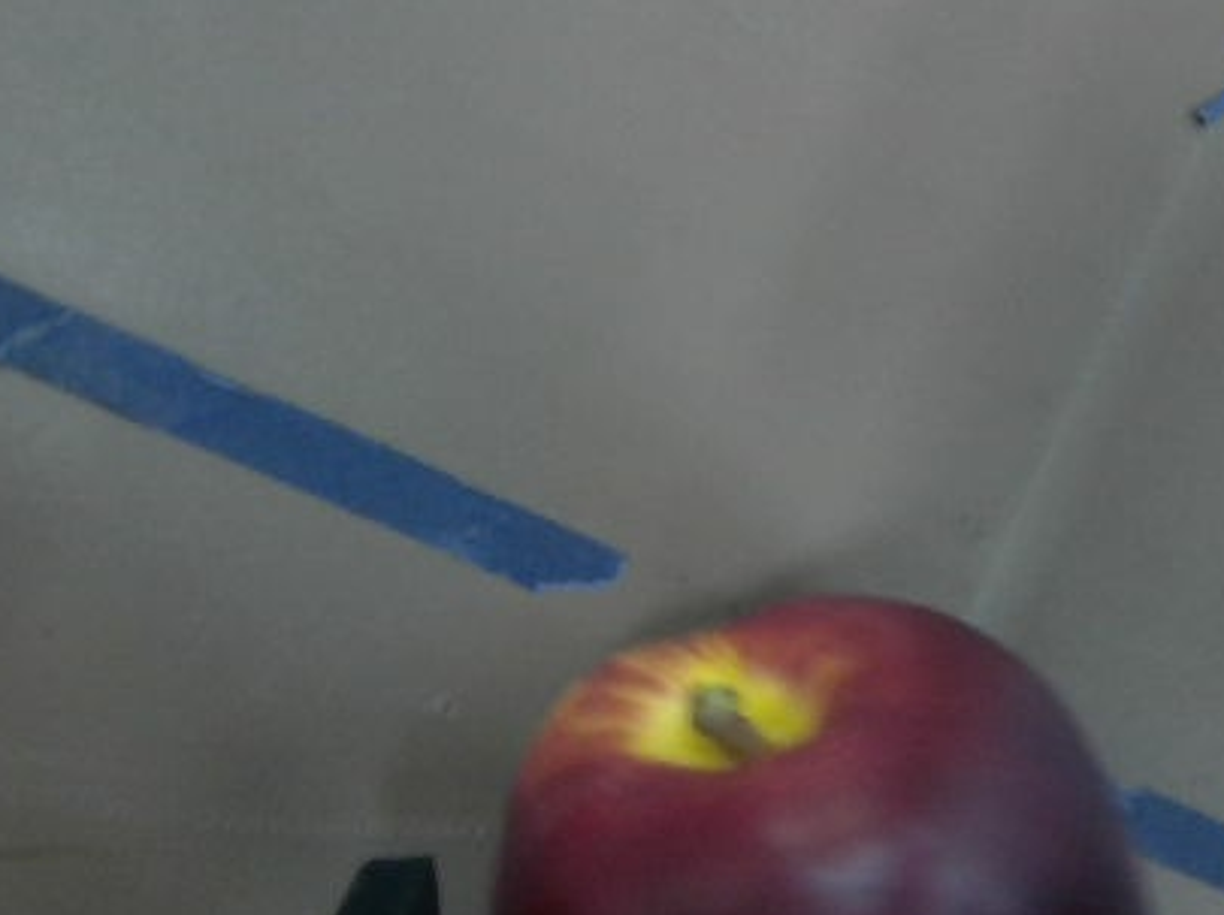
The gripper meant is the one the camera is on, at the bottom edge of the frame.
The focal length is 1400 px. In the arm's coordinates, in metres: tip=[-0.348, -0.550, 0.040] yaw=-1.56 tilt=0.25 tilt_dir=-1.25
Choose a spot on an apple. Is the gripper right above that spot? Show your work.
Apple: pixel (829, 889)
Spot straight below the gripper: (839, 863)
Gap right in the picture ~ -0.001 m
Gap up in the picture ~ -0.003 m
Picture right, in the arm's axes = (cos(yaw), sin(yaw)) = (cos(-1.56), sin(-1.56)) = (0.011, -1.000)
Picture up, in the arm's axes = (-sin(yaw), cos(yaw)) = (1.000, 0.011)
Move = gap right * picture right + gap up * picture up = -0.001 * (0.011, -1.000) + (-0.003) * (1.000, 0.011) = (-0.003, 0.001) m
Target = tip + move = (-0.348, -0.550) + (-0.003, 0.001) = (-0.351, -0.549) m
Length of the move = sqrt((-0.003)**2 + 0.001**2) = 0.003 m
Lined up (within 0.02 m)? 0.003 < 0.02, so yes
